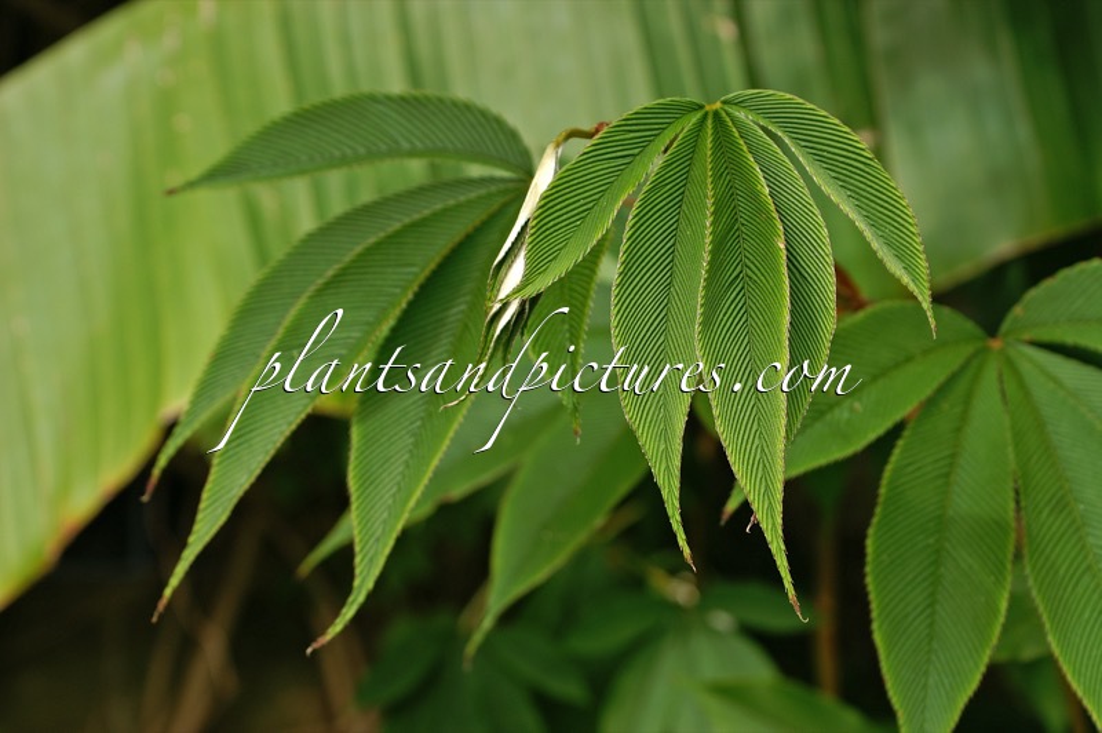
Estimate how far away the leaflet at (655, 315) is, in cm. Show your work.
Opposite edges: (701, 116), (685, 558)
Physical size ≈ 13.0 cm
Size in the image = √((701 - 685)² + (558 - 116)²) = 442 px
Focal length ≈ 2300 px
Depth = focal length × physical size / size in the image = 2300 × 13.0 / 442 = 67.6 cm
